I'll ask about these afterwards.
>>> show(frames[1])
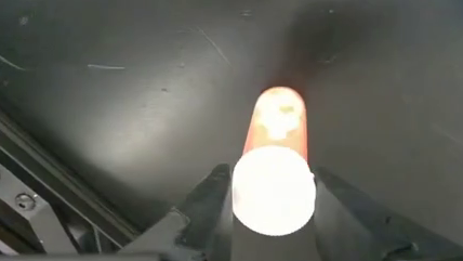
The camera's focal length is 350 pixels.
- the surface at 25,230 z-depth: 197 mm
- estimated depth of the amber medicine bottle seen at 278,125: 119 mm
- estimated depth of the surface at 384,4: 134 mm
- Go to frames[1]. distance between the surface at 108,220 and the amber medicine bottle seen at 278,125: 117 mm
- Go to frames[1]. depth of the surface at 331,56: 146 mm
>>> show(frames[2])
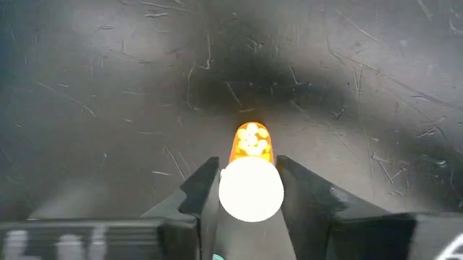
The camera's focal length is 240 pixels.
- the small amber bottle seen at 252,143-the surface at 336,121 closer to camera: the small amber bottle seen at 252,143
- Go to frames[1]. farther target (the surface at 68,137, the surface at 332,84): the surface at 68,137
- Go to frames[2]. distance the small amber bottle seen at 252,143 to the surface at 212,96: 45 mm
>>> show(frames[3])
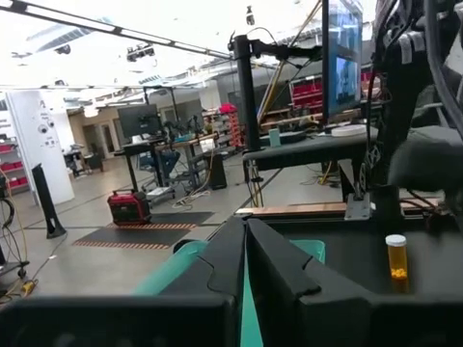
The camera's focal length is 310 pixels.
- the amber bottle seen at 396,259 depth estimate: 476 mm
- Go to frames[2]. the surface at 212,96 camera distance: 150 mm
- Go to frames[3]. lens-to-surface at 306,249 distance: 505 mm
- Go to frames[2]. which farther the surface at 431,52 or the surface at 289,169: the surface at 431,52
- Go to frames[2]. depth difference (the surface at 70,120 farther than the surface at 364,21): 45 mm
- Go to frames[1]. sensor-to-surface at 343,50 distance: 144 mm
